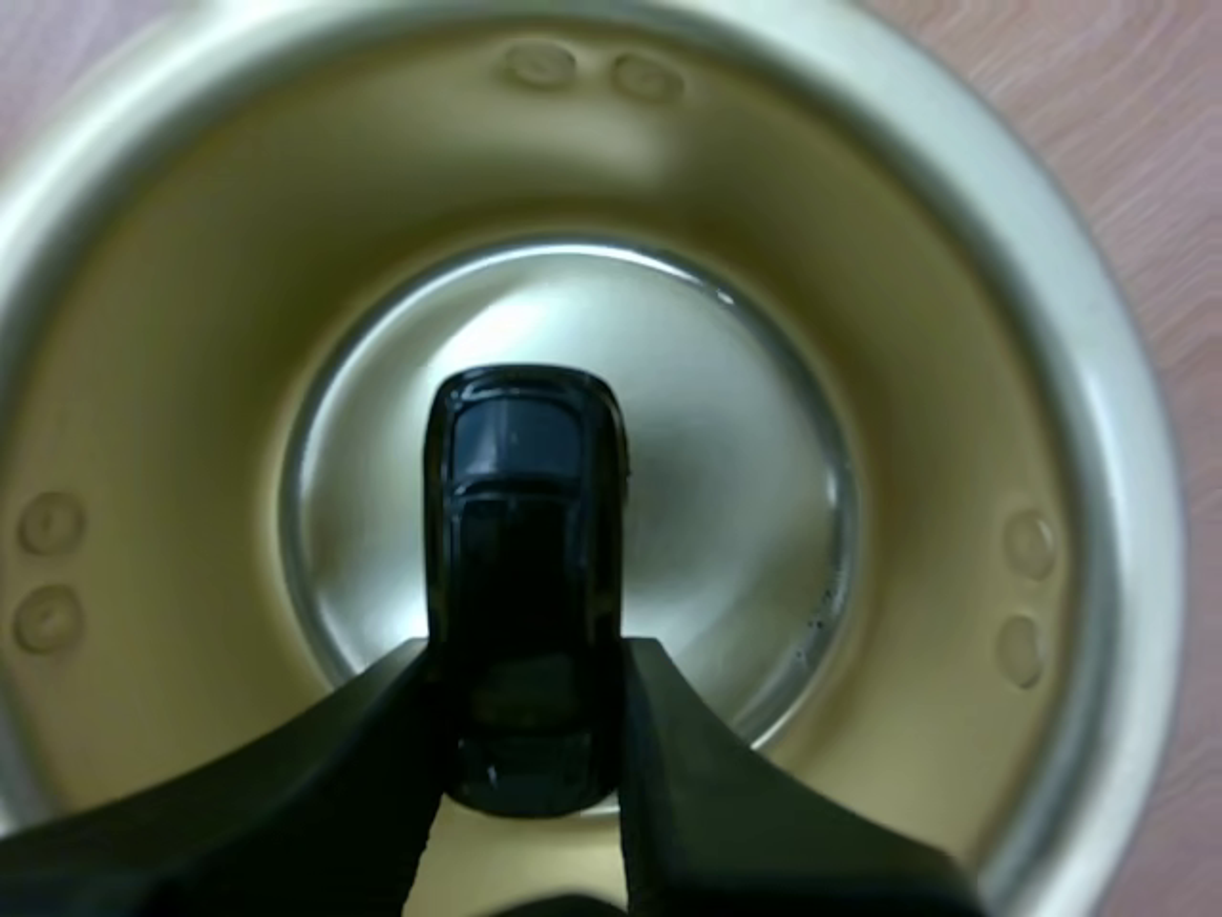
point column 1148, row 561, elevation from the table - 7cm
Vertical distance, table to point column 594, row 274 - 0cm
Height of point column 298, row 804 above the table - 9cm
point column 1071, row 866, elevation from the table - 7cm
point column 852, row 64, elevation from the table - 7cm
